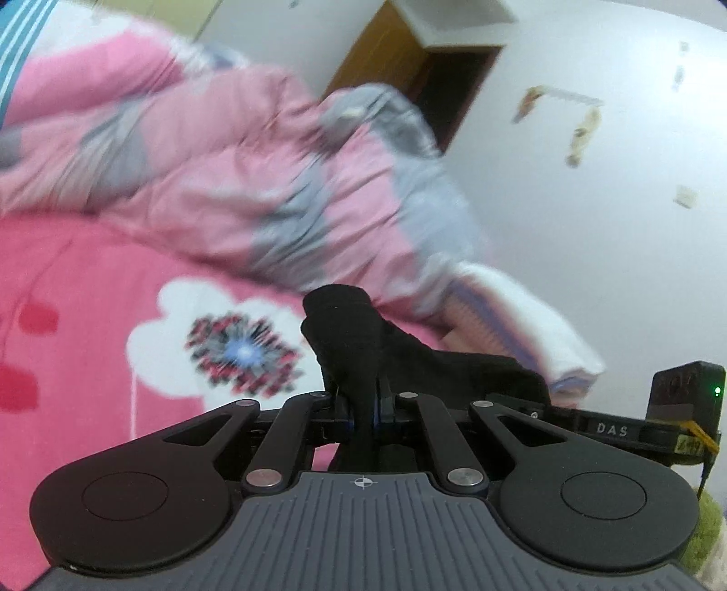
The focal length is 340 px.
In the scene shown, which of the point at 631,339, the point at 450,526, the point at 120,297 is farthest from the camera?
the point at 631,339

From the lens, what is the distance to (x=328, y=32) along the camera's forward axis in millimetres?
1865

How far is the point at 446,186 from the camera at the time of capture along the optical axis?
75.9 centimetres

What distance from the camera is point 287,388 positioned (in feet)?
1.02

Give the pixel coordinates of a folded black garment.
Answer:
(358, 337)

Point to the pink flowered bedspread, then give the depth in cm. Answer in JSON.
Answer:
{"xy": [81, 318], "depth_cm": 22.9}

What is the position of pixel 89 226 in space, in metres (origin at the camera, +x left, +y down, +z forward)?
(0.368, -0.099, 0.340)

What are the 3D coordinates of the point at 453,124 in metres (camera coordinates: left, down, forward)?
(-0.576, -1.128, 1.944)

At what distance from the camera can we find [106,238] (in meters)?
0.34

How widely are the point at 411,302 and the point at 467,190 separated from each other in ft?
4.67

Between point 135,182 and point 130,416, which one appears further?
point 135,182

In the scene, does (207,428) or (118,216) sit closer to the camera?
(207,428)

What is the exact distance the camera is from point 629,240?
106.8 centimetres

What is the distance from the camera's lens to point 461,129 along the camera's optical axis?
1.89m

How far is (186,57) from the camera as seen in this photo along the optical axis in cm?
43.4

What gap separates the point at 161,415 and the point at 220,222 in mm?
297

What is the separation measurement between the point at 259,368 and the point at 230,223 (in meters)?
0.22

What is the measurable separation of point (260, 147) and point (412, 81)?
236.4 centimetres

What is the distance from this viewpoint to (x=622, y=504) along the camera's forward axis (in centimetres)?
4.2
